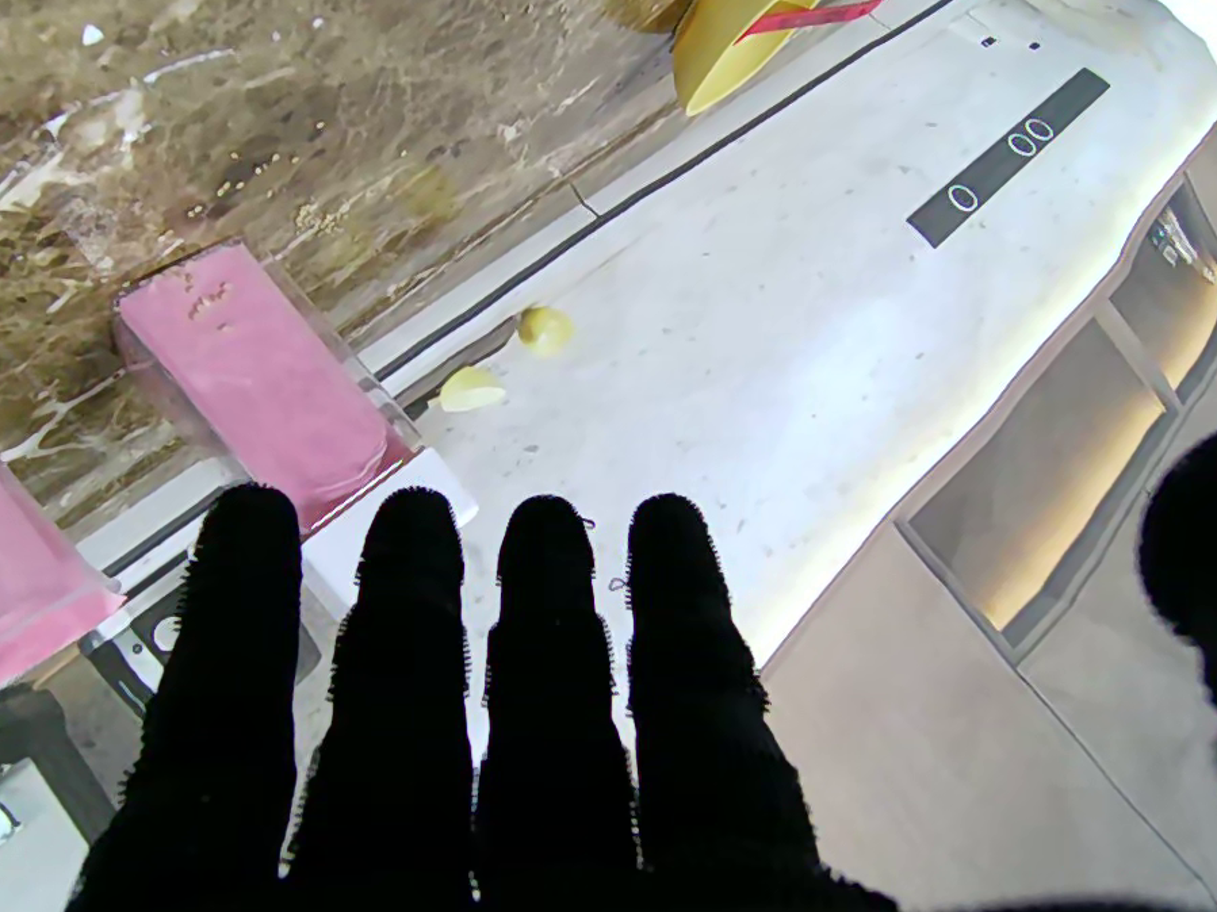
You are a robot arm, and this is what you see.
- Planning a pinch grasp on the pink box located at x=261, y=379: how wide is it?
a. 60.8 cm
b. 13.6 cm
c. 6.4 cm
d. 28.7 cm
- c
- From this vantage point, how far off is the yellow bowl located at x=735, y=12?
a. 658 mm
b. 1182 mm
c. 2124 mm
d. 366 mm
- d
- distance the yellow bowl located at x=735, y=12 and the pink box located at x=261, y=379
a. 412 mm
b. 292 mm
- b
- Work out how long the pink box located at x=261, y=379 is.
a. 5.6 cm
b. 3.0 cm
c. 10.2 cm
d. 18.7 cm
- c
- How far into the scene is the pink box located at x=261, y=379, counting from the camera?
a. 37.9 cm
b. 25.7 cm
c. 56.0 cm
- b
